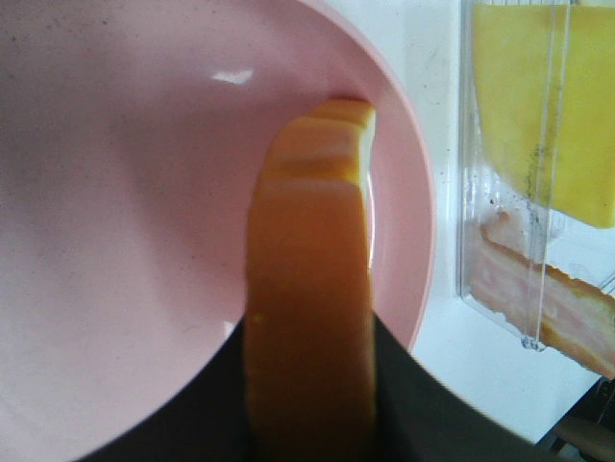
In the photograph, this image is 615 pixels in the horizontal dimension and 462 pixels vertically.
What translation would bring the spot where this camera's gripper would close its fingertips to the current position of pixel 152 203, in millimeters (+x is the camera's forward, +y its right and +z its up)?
(32, -49, 34)

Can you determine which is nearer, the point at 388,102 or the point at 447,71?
the point at 388,102

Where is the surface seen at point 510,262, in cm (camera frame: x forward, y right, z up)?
(24.6, 10.6, -2.7)

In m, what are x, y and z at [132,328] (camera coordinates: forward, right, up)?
(0.161, -0.058, -0.040)

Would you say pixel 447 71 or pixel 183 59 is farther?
pixel 447 71

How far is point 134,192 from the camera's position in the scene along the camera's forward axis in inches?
5.84

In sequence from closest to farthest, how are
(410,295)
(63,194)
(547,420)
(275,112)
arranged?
(63,194) < (275,112) < (410,295) < (547,420)

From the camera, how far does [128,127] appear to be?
14.1 cm

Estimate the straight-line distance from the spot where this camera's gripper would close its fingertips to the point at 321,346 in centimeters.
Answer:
5.2

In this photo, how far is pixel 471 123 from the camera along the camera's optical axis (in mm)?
246

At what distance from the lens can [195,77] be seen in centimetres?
14.7

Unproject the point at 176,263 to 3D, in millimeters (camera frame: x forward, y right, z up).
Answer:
(164, -45, -18)

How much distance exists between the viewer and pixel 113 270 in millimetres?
151

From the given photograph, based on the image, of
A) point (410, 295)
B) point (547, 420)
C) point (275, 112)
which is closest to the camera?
point (275, 112)

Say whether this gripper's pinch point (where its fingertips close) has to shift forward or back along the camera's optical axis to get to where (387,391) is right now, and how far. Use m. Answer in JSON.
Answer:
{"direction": "back", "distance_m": 0.043}

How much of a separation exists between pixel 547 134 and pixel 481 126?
0.128 feet

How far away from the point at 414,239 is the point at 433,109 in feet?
0.226

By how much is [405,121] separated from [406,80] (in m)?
0.048

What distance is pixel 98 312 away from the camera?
0.152m

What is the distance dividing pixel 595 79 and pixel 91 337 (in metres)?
0.204

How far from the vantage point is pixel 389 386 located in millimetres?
79

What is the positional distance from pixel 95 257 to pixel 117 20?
0.227ft

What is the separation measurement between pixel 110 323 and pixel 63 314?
15 mm

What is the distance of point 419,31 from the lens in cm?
21.3

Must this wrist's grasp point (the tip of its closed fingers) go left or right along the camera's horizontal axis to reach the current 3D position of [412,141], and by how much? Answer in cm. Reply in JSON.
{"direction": "right", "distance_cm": 4.1}

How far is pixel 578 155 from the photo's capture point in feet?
0.655

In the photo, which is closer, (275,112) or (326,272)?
(326,272)
